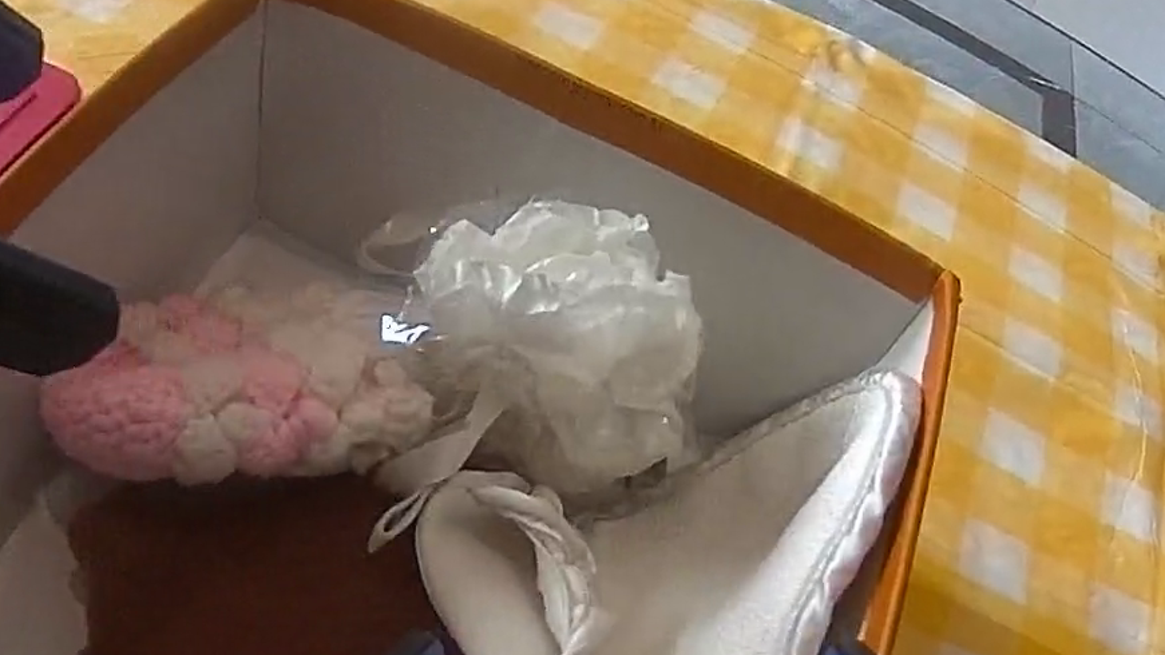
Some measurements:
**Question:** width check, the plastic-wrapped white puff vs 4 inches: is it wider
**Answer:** No.

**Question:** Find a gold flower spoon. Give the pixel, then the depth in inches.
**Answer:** Not visible.

